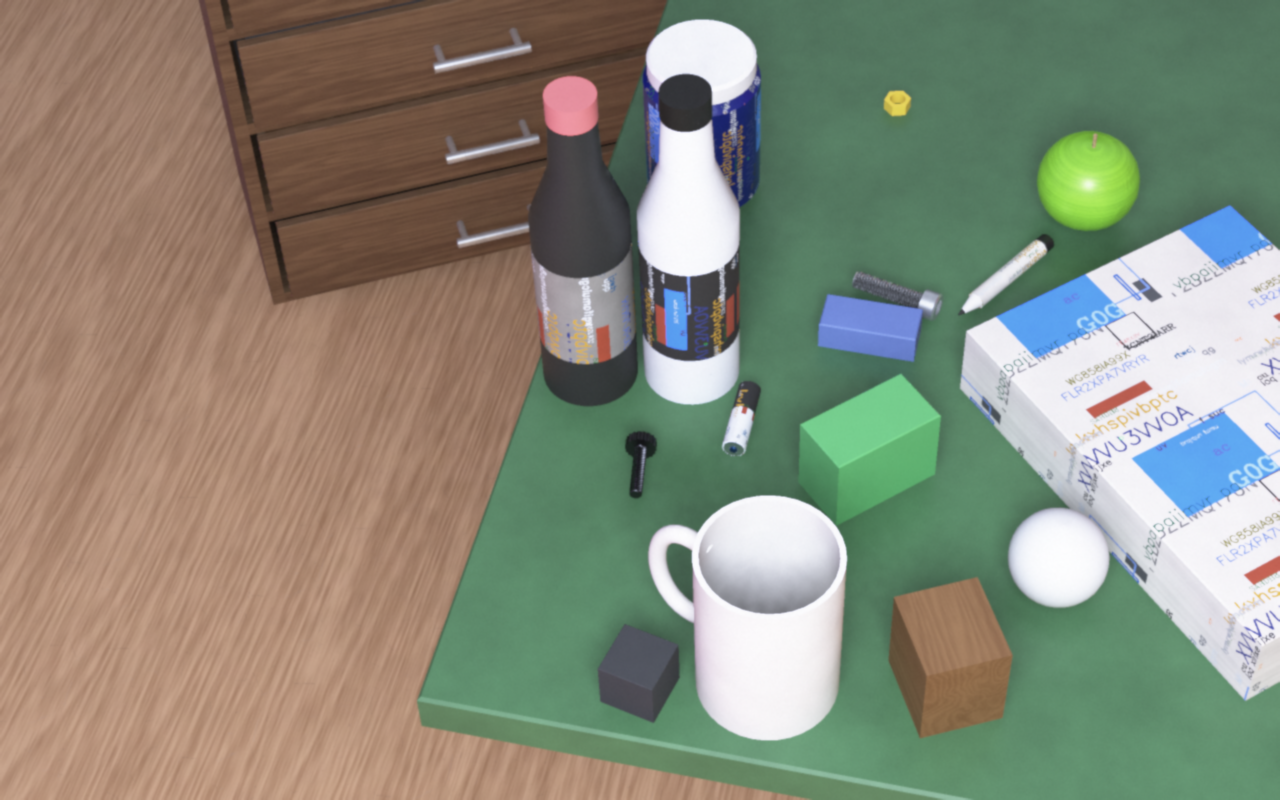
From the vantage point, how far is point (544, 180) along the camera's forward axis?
130.7 centimetres

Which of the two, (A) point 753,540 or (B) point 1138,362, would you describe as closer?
(A) point 753,540

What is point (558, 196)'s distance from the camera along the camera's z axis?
1.300 metres

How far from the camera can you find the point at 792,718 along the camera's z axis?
1242mm

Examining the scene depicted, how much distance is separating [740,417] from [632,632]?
0.184 meters

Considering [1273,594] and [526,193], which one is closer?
[1273,594]

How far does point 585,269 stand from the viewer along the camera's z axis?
4.350 ft

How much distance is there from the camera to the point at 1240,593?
1.242 meters

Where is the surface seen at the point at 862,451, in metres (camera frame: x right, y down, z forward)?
(0.129, 0.030, 1.315)

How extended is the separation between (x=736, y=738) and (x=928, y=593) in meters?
0.133

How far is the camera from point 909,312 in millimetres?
1432

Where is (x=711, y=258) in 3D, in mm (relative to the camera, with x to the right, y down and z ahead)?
(42, -82, 1323)

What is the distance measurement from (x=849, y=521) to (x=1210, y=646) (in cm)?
22.1

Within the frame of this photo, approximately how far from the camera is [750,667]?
120.4cm

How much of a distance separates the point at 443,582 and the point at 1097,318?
105.7 cm

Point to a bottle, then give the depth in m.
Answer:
(582, 256), 1.317 m

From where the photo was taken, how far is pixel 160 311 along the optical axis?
2.554 meters

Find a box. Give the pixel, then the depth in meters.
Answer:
(868, 449), 1.316 meters

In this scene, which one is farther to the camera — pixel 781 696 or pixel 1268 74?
pixel 1268 74
